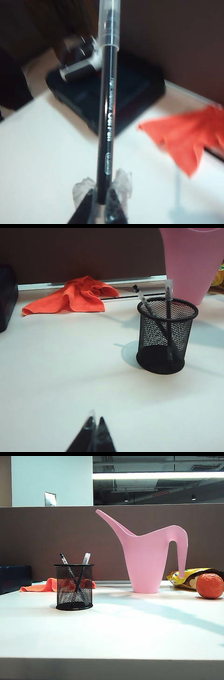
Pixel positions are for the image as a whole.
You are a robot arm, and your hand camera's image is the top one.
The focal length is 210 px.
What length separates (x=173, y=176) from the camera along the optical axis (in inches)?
19.75

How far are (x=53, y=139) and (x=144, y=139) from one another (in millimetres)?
296

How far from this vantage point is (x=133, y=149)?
58.5 centimetres

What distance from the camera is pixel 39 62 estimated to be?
2.858 meters

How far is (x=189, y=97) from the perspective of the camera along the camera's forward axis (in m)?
0.655

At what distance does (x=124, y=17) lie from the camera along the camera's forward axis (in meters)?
0.637

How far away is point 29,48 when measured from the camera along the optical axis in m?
2.803

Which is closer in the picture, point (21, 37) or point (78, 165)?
point (78, 165)

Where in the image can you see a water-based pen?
[106, 100]

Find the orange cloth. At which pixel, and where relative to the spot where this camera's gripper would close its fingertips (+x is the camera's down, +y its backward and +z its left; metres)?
(199, 135), offset (0.023, -0.434, -0.228)

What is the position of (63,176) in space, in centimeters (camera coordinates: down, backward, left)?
(17.6, -59.1, 13.3)

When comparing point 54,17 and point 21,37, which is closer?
point 54,17

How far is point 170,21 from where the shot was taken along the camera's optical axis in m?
0.501

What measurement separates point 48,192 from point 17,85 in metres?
0.823

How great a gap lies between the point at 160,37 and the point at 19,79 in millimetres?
924

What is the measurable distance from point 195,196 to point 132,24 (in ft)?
1.609

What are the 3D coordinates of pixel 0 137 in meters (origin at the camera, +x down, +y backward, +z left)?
(0.090, -0.776, 0.393)

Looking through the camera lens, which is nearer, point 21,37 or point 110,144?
point 110,144

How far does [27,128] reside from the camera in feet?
2.527
